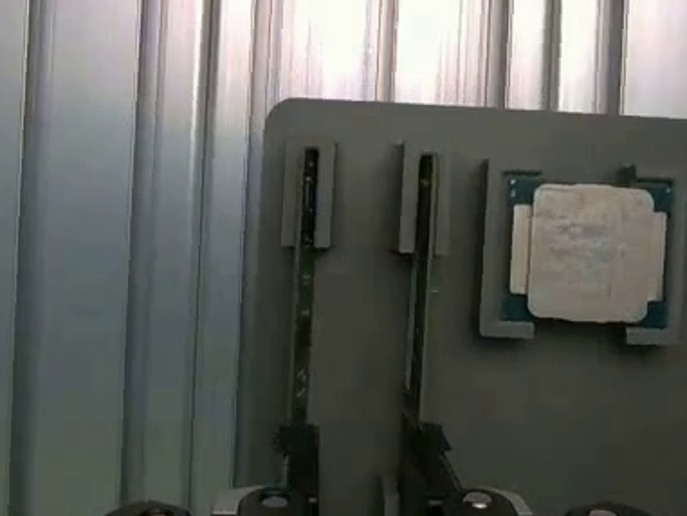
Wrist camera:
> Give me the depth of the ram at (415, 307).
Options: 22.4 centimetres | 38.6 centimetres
22.4 centimetres
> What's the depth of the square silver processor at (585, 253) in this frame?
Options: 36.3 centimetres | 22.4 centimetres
22.4 centimetres
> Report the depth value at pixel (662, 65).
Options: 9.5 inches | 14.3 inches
9.5 inches
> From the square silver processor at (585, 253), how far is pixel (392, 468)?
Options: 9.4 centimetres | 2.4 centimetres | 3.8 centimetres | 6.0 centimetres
9.4 centimetres
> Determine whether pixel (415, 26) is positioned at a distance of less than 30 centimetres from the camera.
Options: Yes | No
Yes
